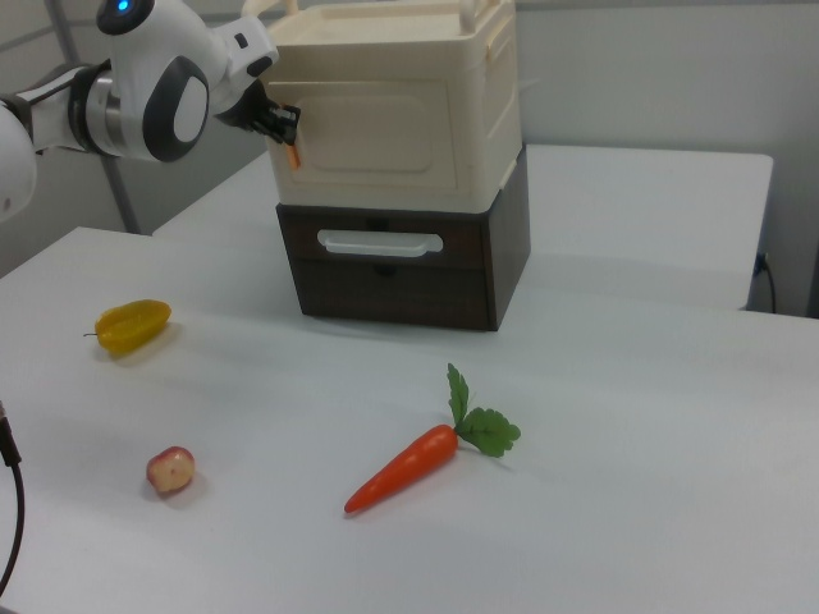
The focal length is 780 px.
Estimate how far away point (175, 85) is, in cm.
82.5
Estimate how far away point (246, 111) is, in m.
0.984
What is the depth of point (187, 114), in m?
0.841
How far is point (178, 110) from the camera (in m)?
0.824
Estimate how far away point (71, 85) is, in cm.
84.5
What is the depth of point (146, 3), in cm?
79.6
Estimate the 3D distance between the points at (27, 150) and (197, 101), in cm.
23.0
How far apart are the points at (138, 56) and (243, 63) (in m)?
0.145
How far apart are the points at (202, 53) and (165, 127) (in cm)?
10.4
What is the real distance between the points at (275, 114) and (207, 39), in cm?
17.2
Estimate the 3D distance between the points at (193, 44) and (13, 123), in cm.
25.3
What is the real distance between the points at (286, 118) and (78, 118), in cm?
27.6
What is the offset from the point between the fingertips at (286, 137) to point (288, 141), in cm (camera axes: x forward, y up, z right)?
-1.8, -1.0, 0.7
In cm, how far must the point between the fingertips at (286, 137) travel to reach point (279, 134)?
4.9
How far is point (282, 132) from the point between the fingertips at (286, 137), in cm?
5.2
